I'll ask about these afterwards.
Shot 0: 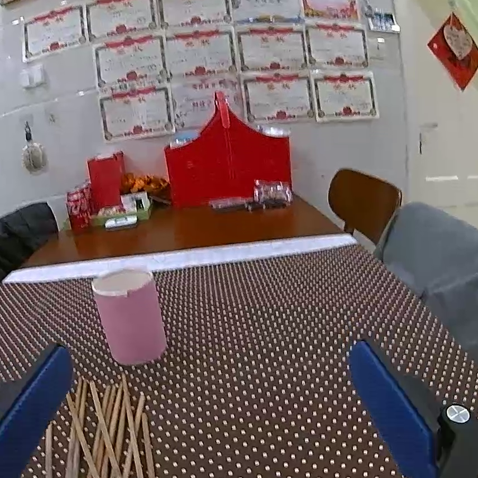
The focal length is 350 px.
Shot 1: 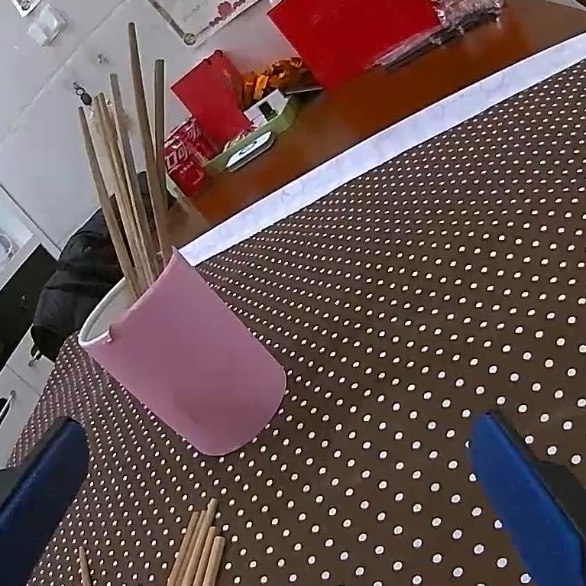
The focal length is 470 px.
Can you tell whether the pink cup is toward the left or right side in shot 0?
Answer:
Left.
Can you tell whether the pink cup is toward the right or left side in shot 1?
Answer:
Left.
